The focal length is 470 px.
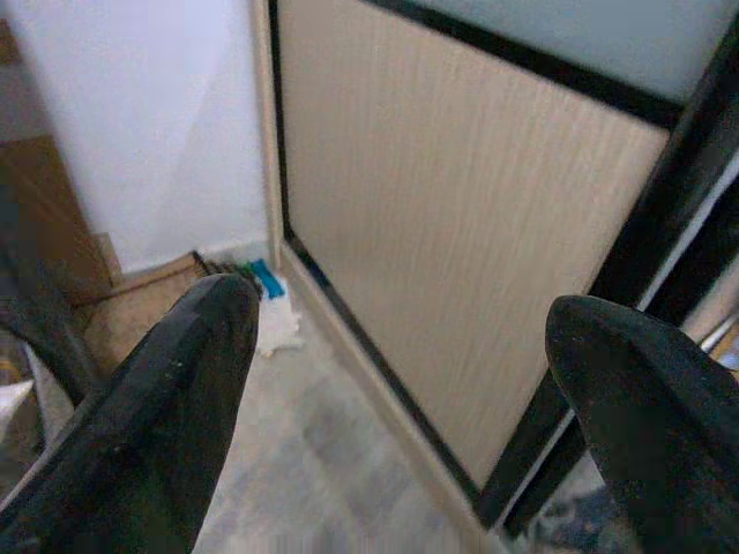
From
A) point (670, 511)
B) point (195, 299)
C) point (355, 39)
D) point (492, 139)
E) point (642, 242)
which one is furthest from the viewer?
point (355, 39)

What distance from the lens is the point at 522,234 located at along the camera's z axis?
487 mm

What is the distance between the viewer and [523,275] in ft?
1.651

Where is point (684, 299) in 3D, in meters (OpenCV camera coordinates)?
(0.260, 0.018, 0.391)

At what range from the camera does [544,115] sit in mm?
422

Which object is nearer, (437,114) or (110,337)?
(437,114)

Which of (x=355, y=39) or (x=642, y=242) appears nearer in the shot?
(x=642, y=242)

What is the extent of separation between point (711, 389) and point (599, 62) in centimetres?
38.4

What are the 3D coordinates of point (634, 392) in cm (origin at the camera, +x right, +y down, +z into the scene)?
(4.0, 1.8, 7.1)

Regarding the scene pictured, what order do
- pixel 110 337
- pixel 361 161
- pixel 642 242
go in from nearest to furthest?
pixel 642 242 → pixel 361 161 → pixel 110 337

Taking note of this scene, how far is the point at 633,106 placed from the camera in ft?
1.164

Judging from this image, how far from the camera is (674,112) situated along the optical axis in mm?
331

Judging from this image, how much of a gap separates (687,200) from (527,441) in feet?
1.148

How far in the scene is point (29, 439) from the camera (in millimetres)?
486

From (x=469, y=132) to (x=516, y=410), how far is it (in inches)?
13.45

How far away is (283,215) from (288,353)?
0.344 meters

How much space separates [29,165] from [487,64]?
0.811 meters

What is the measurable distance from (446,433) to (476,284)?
31.2 centimetres

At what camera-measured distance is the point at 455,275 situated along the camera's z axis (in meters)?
0.613

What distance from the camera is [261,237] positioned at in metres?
1.218

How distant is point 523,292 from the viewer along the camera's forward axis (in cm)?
51.1

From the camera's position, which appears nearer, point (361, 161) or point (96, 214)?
point (361, 161)

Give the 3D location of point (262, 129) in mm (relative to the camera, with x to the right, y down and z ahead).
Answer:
(-243, -326, 1039)
